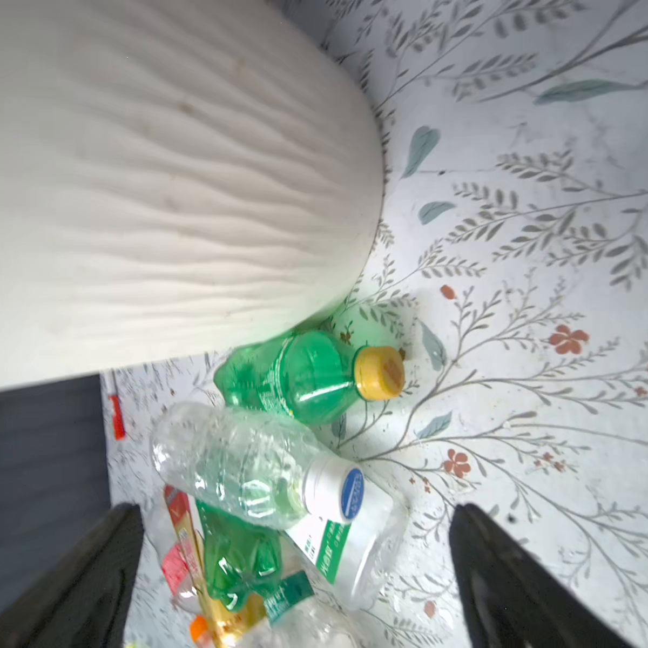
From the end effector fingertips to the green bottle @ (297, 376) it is 14.1cm.
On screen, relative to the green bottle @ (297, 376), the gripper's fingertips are lower.
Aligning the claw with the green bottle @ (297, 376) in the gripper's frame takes 0.2cm right and 5.0cm down.
